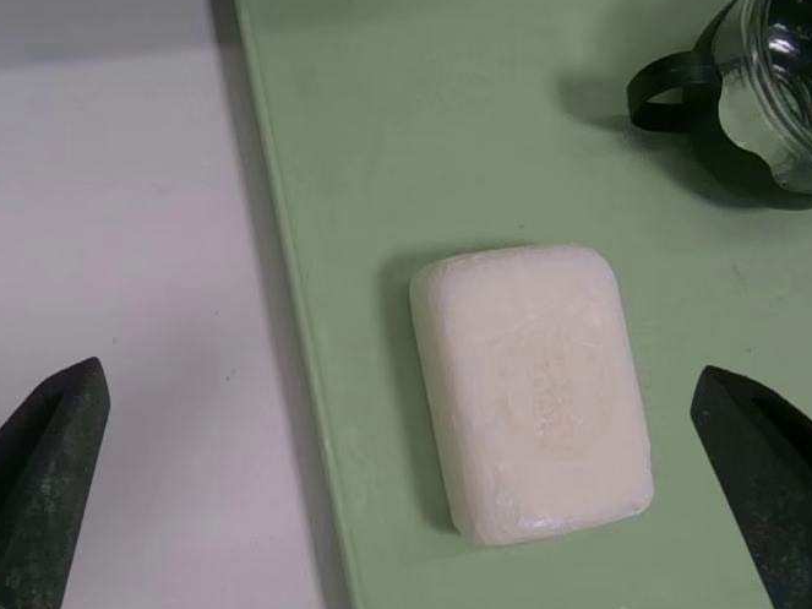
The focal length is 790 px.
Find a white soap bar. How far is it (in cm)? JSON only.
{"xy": [519, 324], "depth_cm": 23.1}
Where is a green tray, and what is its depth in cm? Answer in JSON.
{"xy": [443, 70], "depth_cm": 26.5}
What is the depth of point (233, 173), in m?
0.251
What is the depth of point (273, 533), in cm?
24.1
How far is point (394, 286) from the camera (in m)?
0.254
